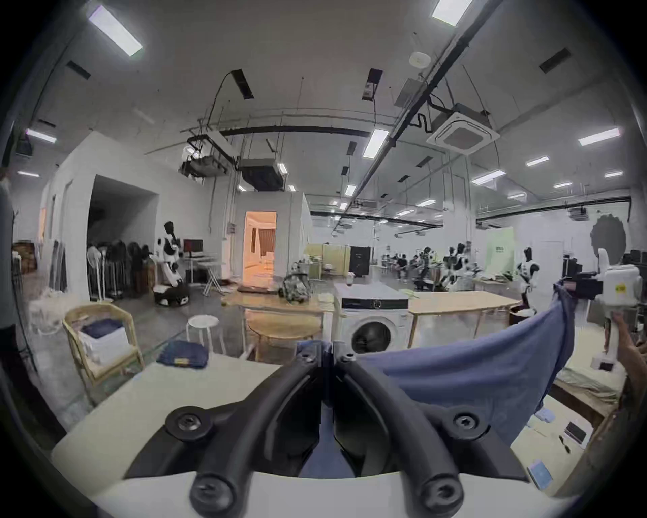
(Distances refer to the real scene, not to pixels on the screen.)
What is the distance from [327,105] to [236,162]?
3174 millimetres

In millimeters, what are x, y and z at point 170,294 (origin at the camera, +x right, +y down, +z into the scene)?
(-2750, 618, 2684)

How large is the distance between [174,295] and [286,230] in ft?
13.564

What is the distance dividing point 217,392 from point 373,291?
56.37 inches

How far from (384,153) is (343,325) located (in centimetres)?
430.5

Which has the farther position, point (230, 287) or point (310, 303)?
point (230, 287)

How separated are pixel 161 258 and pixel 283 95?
4807 millimetres

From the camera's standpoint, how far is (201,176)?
4974 mm

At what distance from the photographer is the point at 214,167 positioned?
14.978ft

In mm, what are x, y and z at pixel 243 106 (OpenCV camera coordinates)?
(-2295, -4363, 4003)

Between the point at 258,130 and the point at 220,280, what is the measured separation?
4262mm

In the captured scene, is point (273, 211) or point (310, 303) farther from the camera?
point (273, 211)

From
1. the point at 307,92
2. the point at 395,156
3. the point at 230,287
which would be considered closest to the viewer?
the point at 307,92

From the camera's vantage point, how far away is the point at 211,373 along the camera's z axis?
0.730 metres

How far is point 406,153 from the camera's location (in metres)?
6.226

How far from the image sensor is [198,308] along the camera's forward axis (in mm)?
3007

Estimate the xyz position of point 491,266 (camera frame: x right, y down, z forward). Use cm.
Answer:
(441.9, 17.3, 378.5)

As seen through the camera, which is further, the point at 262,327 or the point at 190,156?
the point at 190,156

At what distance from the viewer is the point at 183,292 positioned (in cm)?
292.5

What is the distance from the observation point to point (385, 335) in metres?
1.526

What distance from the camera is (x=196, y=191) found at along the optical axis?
15.902 ft

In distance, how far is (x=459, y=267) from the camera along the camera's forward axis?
12.054 ft

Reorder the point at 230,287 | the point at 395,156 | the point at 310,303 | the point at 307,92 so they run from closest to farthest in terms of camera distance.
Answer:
the point at 310,303, the point at 307,92, the point at 230,287, the point at 395,156
